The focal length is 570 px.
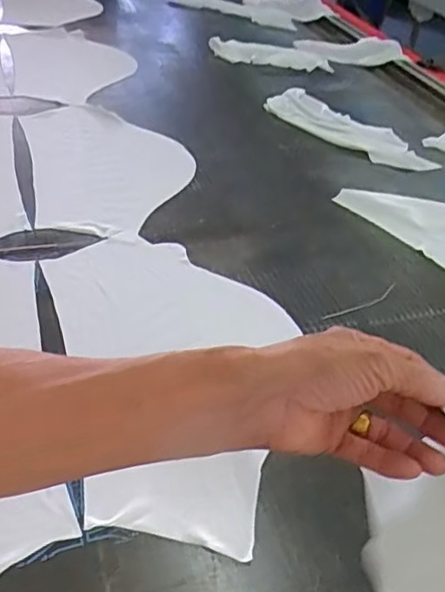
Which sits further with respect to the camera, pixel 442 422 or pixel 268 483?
pixel 268 483

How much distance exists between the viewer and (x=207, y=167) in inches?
44.98

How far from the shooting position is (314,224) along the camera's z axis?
96.0cm

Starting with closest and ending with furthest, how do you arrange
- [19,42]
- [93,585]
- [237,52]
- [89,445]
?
[89,445] < [93,585] < [19,42] < [237,52]

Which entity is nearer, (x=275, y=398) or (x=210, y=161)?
(x=275, y=398)

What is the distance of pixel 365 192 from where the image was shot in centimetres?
108.4

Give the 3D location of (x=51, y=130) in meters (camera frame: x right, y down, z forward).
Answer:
(-0.339, -0.329, 1.130)

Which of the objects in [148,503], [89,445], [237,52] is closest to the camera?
[89,445]

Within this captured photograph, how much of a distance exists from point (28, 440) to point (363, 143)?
45.38 inches

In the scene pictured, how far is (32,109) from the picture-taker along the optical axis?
3.920ft

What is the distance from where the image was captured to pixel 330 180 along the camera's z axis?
3.717 feet

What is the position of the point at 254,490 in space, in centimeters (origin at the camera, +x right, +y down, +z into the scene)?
(3.0, 18.7, 54.9)

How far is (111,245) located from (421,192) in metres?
0.64

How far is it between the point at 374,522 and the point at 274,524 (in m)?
0.13

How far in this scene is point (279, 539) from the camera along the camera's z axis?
1.701ft

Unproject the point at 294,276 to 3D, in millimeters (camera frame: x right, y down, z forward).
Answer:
(105, -29, 845)

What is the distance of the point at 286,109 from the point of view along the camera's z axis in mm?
1390

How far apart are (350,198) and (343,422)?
30.16 inches

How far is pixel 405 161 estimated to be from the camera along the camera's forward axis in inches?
48.81

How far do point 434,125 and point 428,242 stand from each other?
0.61 m

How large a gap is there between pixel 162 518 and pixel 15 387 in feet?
0.94

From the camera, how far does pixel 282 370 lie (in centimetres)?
31.1

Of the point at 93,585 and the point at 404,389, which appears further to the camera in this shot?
the point at 93,585
